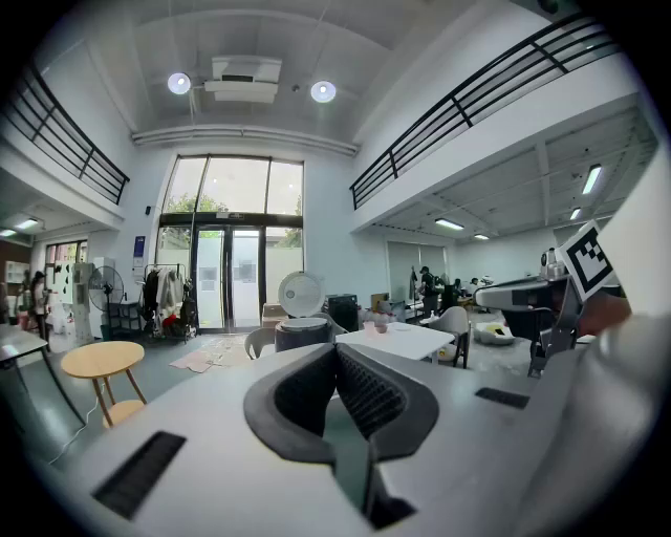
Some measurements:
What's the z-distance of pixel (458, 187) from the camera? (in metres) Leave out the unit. 2.56
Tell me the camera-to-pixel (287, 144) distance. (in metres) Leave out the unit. 4.13
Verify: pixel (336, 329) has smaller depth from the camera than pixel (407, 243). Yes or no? yes
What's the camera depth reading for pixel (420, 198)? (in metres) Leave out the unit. 2.59
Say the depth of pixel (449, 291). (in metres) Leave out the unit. 5.17
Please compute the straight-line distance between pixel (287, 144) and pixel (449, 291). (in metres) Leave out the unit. 7.46
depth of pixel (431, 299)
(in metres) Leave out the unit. 4.38
